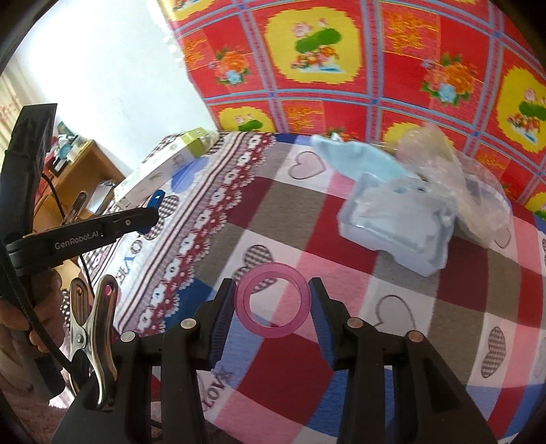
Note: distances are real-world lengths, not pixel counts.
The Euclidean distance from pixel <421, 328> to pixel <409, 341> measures 12.8 cm.
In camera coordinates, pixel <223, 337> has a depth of 8.2 cm.
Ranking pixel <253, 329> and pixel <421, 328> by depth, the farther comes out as pixel <421, 328>.
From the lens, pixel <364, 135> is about 26.3 cm away.
